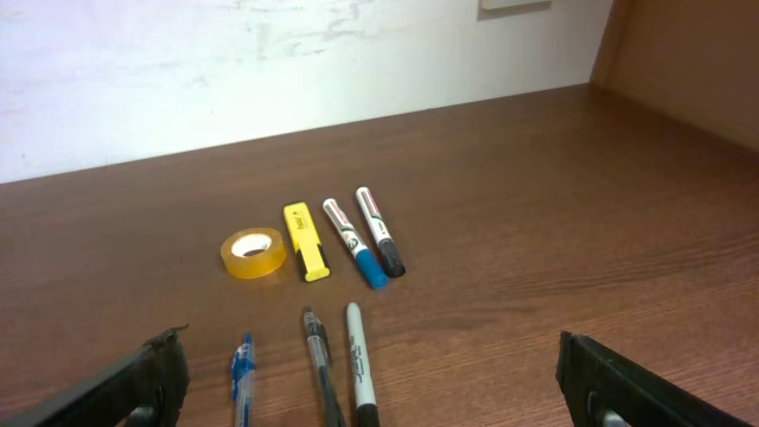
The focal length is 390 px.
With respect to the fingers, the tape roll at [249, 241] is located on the left.
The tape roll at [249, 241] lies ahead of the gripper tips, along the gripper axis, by 25.2 centimeters.
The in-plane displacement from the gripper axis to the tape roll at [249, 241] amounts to 12.3 centimeters left and 10.8 centimeters down.
